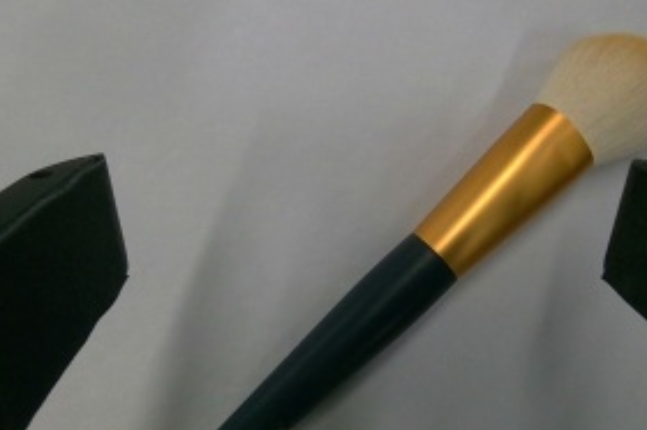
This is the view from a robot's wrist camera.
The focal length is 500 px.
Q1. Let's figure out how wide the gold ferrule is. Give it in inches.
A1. 0.7 in

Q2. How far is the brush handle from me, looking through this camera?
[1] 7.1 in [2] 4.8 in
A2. [2] 4.8 in

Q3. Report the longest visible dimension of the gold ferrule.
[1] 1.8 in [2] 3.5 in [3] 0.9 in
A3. [1] 1.8 in

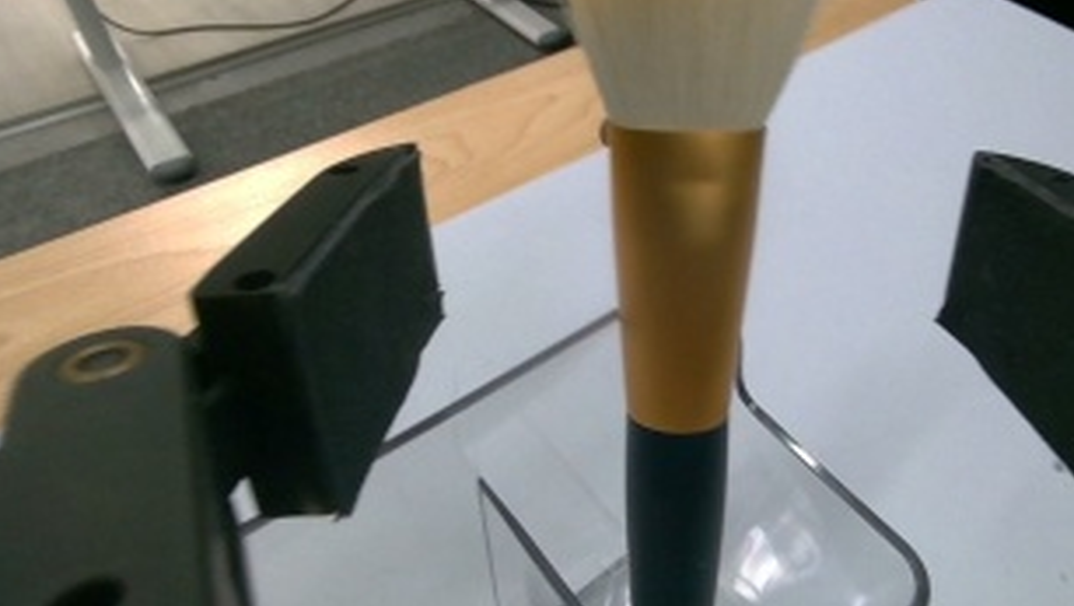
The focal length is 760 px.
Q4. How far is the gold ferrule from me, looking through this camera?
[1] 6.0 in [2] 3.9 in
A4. [2] 3.9 in

